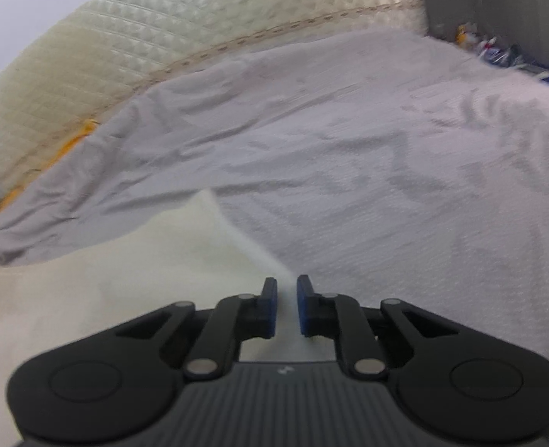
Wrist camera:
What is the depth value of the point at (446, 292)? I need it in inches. Somewhere near 6.4 in.
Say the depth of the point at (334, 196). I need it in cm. Looks like 27.7 cm.
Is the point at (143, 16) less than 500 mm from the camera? No.
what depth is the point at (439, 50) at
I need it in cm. 49.5 cm.
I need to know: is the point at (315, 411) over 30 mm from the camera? Yes.
